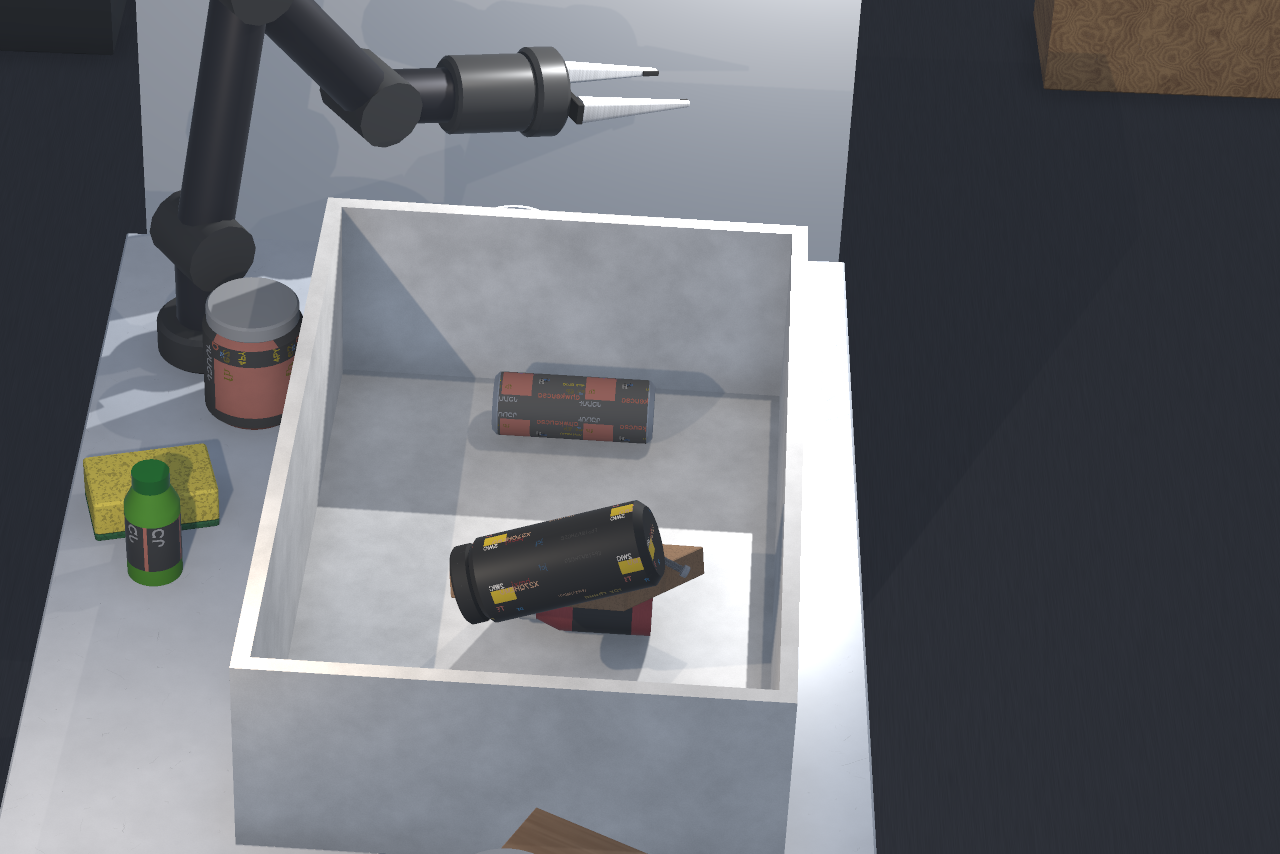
### How far off is the sponge @ 117,482 from the can @ 573,407?
38 centimetres.

### Could you tell me how far apart the jar @ 557,563 and point 400,91 really are?
65 centimetres.

### How far away from the viewer does the sponge @ 117,482 sit?
298 centimetres.

### From where this photo was taken, how far away is the can @ 573,407?
307 centimetres.

### Identify whichever of the jar @ 557,563 and point 27,458 lies farther from the camera.
Point 27,458.

### How far from the camera would you say point 750,612 is?
294 centimetres.

### camera to point 400,91 distance pls
322 centimetres.

### the depth at point 383,633?
290 centimetres.

